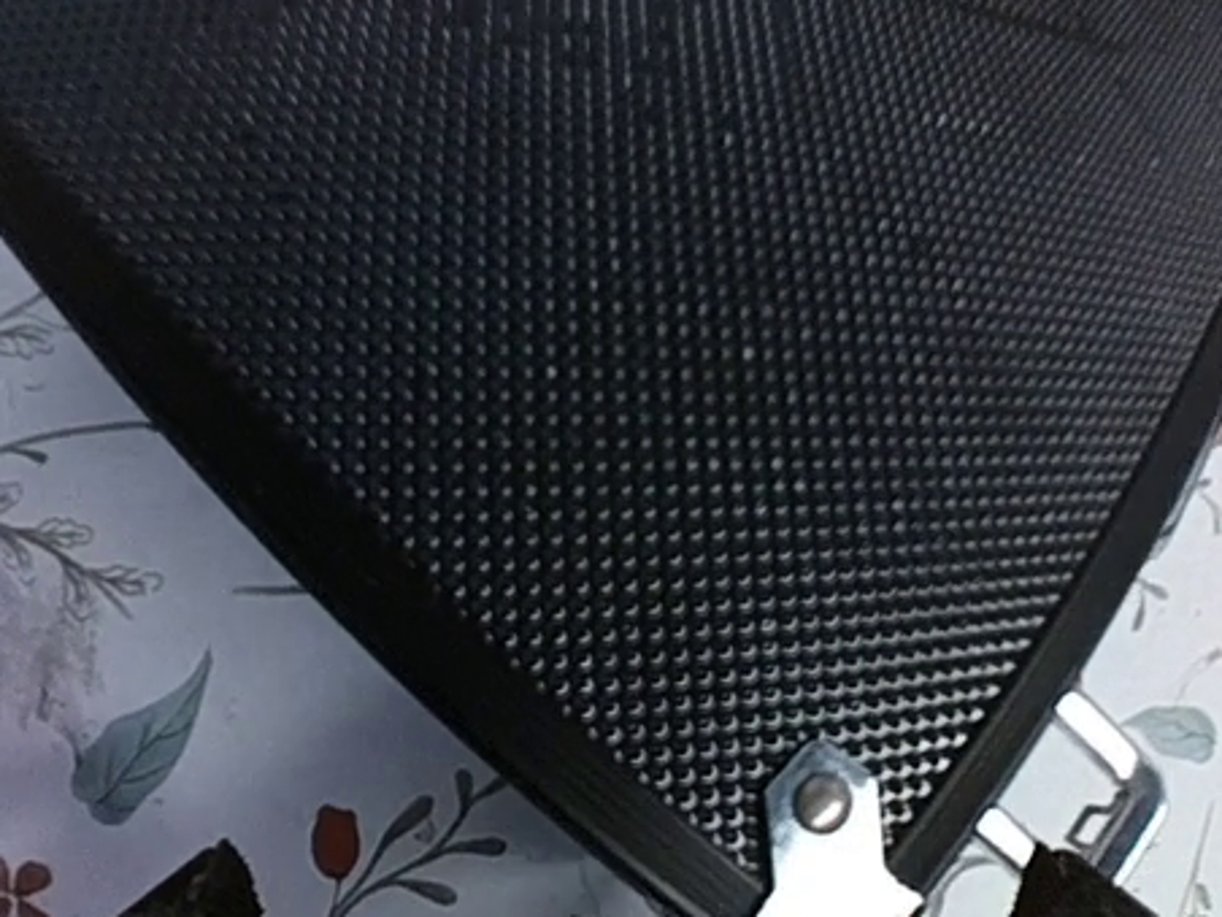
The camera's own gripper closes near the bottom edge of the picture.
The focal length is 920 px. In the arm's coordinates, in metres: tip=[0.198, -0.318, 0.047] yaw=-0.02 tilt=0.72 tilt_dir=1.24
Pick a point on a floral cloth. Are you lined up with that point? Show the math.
Floral cloth: pixel (58, 683)
Where the gripper would land, going straight down: (638, 913)
Gap right in the image ≈ -0.080 m
Gap up in the image ≈ 0.021 m
Image right, in the arm's axes = (cos(yaw), sin(yaw)) = (cos(-0.02), sin(-0.02)) = (1.000, -0.020)
Image up, in the arm's axes = (-sin(yaw), cos(yaw)) = (0.020, 1.000)
Move = gap right · image right + gap up · image up = -0.080 · (1.000, -0.020) + 0.021 · (0.020, 1.000) = (-0.080, 0.023) m
Goal = tip + move = (0.198, -0.318) + (-0.080, 0.023) = (0.118, -0.295) m
Distance to move = √((-0.080)² + 0.023²) = 0.083 m
Lined up (within 0.02 m)? 0.083 ≥ 0.02, so no
